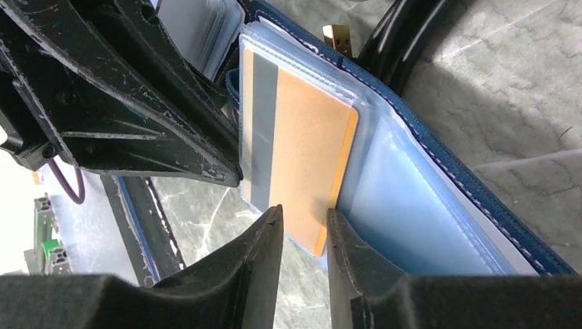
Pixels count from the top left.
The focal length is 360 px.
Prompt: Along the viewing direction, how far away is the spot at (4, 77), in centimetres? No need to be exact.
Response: Looks like 16 centimetres.

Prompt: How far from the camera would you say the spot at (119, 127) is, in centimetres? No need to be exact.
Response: Estimated at 17 centimetres.

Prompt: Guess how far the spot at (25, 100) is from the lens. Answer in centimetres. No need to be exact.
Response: Roughly 16 centimetres.

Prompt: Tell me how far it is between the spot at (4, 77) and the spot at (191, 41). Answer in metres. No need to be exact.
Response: ~0.09 metres

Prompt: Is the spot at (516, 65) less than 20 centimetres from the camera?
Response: yep

